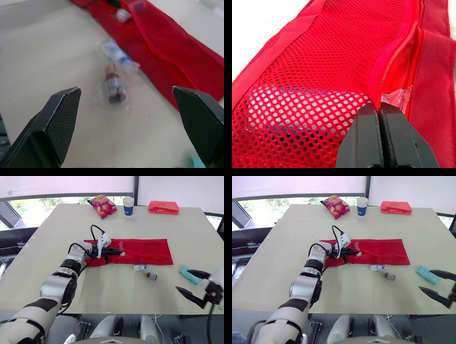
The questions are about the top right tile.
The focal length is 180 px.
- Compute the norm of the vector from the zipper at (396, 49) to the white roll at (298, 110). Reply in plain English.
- Estimated: 7.7 centimeters.
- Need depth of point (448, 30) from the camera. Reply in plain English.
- Point (448, 30) sits about 19.3 centimeters away.
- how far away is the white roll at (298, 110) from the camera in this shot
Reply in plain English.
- It's 10.2 centimeters away.
